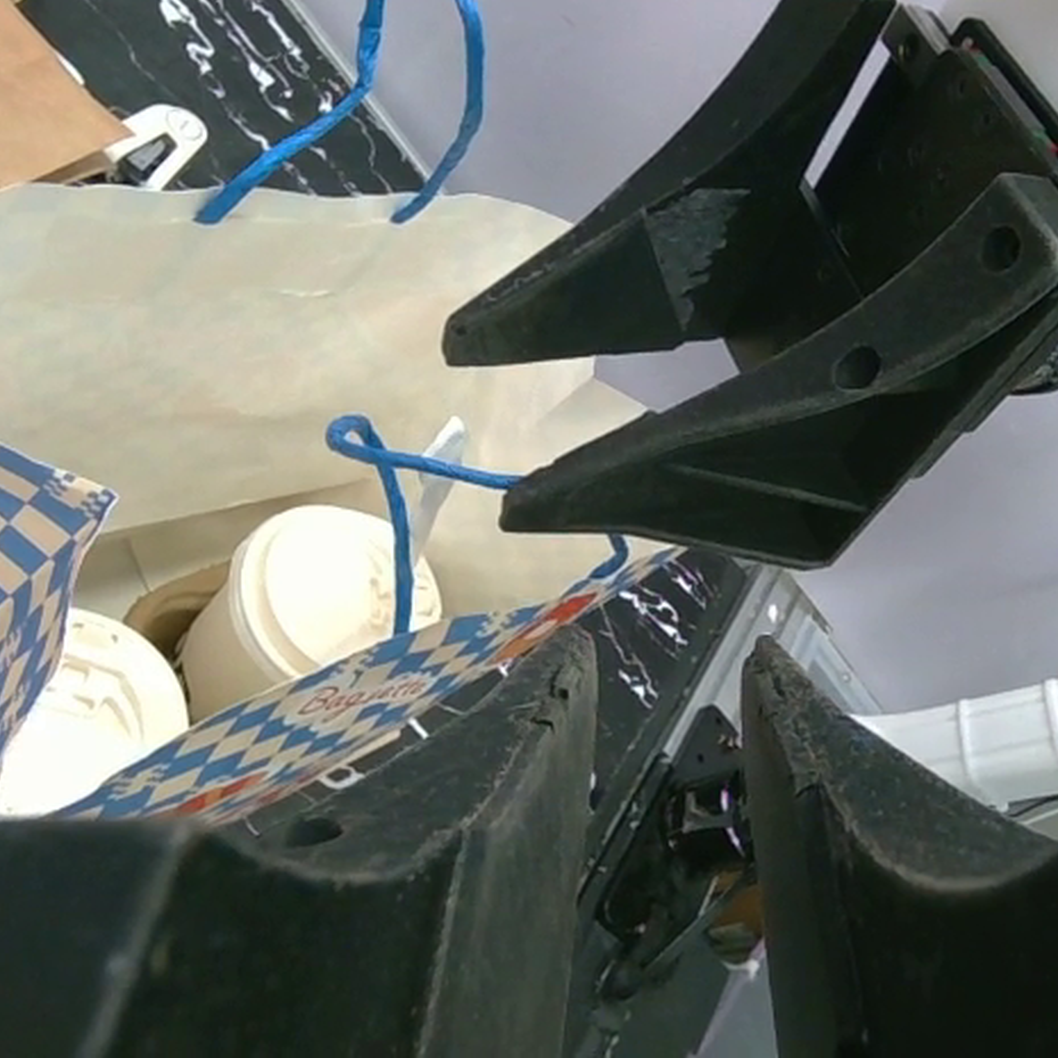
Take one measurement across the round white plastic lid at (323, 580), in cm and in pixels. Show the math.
Actual size ≈ 7.1 cm
Edge pixels: (238, 616), (393, 551)
Size in pixels = √((393 - 238)² + (616 - 551)²) = 168 px
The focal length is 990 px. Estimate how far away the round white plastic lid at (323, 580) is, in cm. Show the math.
Distance = focal length · actual size / size in pixels = 990 · 7.1 / 168 = 41.8 cm
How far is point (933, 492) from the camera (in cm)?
81.3
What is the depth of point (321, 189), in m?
0.670
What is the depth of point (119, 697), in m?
0.335
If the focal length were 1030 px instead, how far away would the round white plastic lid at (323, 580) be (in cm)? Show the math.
Distance = focal length · actual size / size in pixels = 1030 · 7.1 / 168 = 43.5 cm
